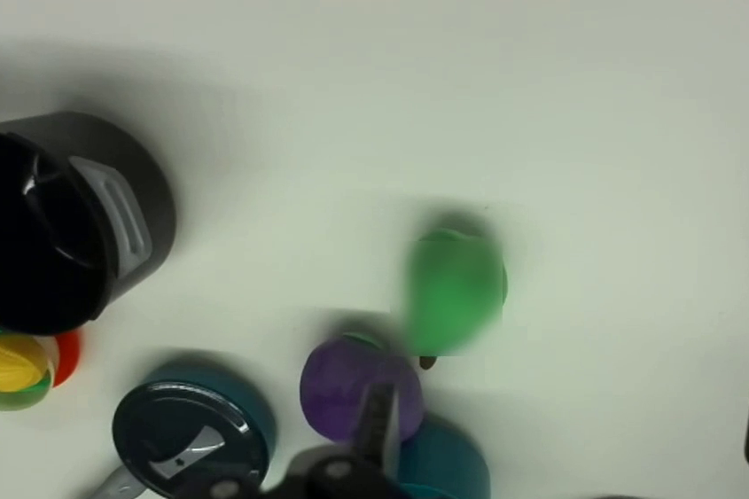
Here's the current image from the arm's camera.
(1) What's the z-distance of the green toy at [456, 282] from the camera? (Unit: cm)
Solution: ~36.7 centimeters
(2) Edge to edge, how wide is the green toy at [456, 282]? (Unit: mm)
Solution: ~58 millimeters
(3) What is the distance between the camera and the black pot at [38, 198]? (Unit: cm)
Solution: ~41.1 centimeters
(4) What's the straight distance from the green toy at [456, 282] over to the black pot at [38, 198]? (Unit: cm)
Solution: ~27.3 centimeters
